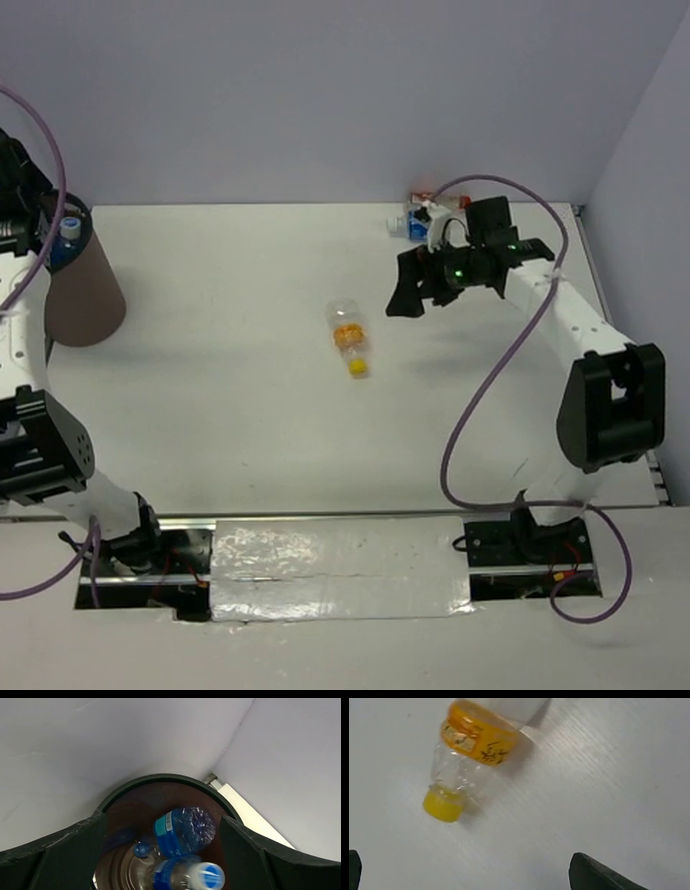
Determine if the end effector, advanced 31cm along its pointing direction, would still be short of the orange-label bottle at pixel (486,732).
No
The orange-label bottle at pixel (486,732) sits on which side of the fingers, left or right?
right
